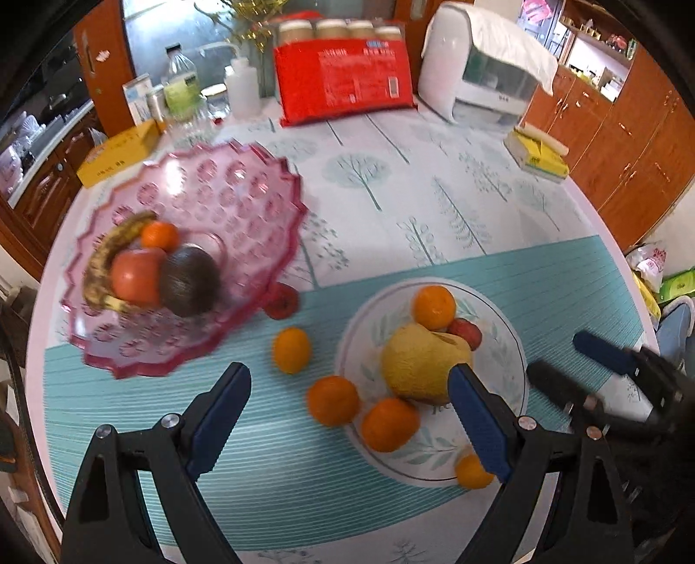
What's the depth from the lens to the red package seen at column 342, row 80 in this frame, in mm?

353 mm

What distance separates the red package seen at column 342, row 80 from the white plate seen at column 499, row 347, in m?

0.469 m

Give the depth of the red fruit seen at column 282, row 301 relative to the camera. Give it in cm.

22.1 cm

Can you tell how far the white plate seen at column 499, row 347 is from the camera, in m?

0.243 m

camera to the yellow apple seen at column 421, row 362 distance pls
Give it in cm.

16.9 cm

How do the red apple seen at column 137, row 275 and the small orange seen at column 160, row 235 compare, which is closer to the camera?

the red apple

